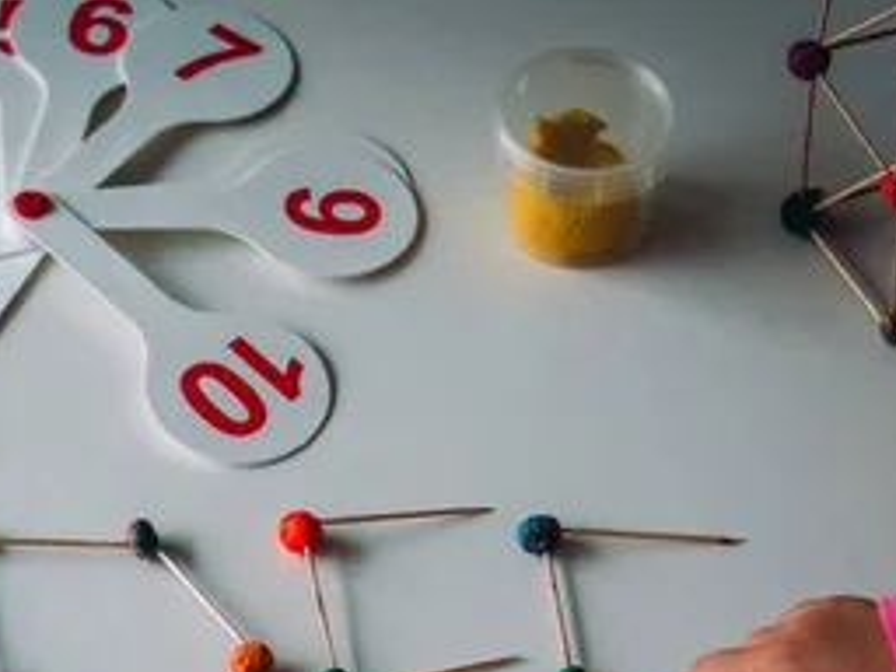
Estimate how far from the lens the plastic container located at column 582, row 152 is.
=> approx. 94.6 cm
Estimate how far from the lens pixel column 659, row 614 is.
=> approx. 87.2 cm
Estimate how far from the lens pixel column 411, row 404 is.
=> approx. 92.1 cm
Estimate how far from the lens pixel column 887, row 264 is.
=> approx. 94.6 cm
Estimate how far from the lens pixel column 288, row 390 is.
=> approx. 92.2 cm
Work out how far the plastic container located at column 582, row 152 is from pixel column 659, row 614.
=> approx. 17.4 cm
